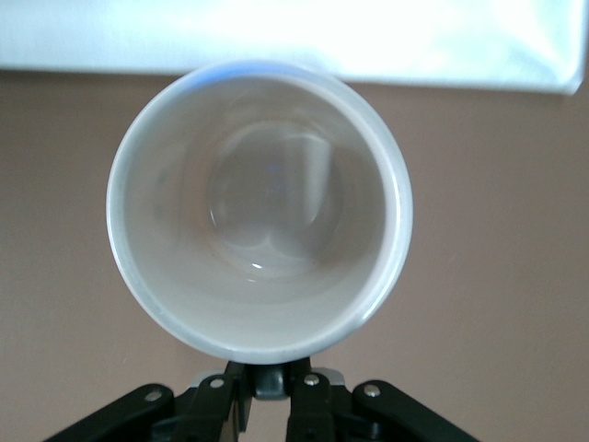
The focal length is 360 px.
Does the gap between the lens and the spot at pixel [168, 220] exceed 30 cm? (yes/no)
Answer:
no
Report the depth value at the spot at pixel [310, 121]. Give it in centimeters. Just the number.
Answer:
17.4
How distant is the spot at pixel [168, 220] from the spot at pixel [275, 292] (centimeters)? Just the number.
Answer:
5.7
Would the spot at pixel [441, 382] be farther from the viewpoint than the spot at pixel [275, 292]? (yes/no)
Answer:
yes
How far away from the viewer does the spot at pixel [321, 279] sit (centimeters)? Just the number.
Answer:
16.2
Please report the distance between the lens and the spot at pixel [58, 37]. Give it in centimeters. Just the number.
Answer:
19.7
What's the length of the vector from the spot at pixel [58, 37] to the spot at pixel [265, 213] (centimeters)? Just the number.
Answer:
15.2
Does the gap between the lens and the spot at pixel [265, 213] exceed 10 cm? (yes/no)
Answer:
yes
